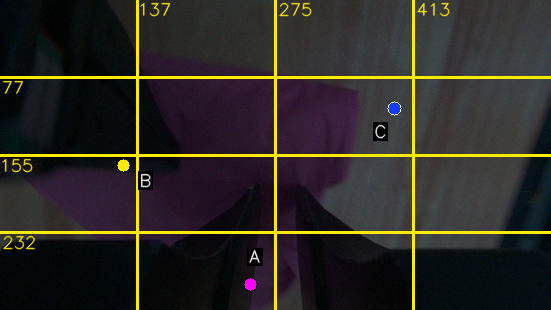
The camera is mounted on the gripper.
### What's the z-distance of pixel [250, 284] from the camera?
It's about 10.7 cm away.

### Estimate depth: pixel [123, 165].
It's 10.2 cm away.

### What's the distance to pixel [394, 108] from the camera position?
Depth: 15.3 cm.

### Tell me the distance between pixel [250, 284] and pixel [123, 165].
roughly 6.5 cm

